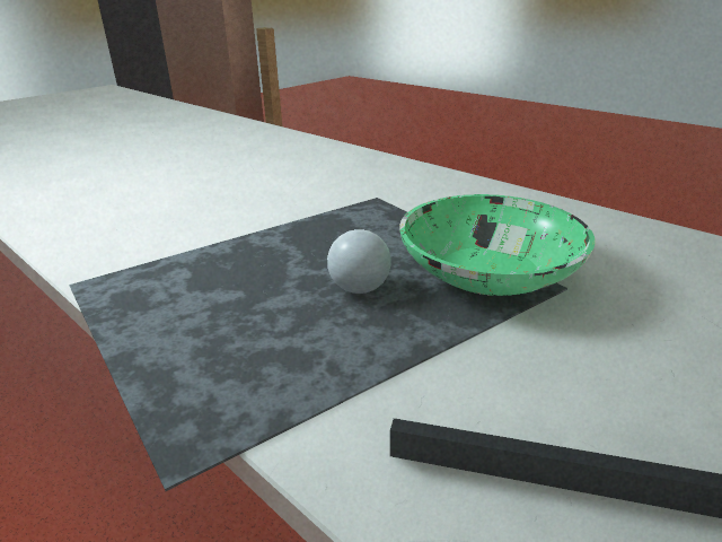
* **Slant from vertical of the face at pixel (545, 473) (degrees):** 0
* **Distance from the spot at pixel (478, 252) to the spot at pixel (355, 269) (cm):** 15.4
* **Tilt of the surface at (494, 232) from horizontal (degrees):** 39
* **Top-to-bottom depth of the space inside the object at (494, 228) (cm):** 4.2
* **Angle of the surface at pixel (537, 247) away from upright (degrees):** 53
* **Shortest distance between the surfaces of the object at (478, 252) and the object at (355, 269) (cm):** 1.5
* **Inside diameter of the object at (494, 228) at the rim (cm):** 16.4
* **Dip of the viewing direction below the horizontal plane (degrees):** 29
